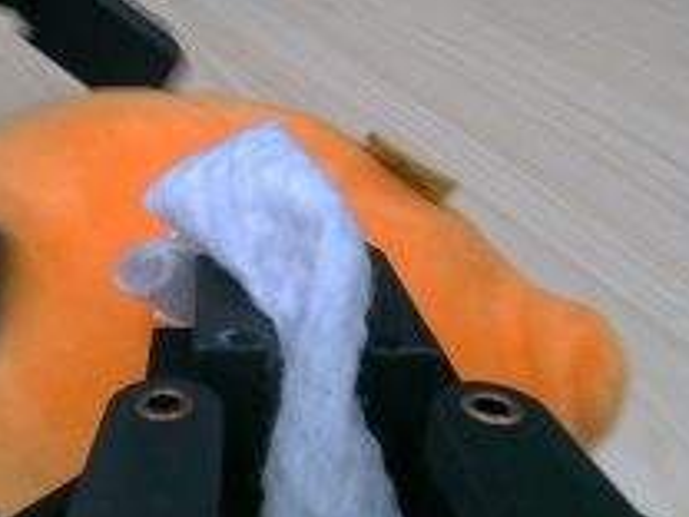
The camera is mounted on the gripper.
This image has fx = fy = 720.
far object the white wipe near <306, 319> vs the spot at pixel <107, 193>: the spot at pixel <107, 193>
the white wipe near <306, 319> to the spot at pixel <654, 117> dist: 29 cm
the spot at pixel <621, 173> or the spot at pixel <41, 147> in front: the spot at pixel <41, 147>
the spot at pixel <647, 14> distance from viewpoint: 40 cm
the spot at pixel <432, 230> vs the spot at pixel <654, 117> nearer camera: the spot at pixel <432, 230>
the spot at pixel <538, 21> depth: 39 cm
